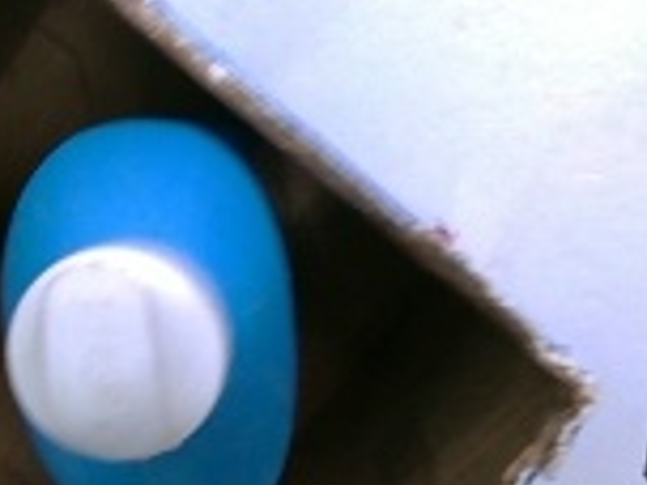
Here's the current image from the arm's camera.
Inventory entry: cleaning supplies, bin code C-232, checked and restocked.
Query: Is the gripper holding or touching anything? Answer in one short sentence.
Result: No gripper is visible in the photo, so nothing can be seen being held or touched.
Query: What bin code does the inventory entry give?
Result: C-232
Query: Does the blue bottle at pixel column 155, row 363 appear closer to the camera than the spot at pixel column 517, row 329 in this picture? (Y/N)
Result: Y
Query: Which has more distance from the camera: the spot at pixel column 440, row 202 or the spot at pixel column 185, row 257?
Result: spot at pixel column 440, row 202
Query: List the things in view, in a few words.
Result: Blue bottle with white cap, cardboard box
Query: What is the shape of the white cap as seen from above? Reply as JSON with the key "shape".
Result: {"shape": "round"}
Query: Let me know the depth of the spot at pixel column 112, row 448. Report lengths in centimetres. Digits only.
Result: 13.3
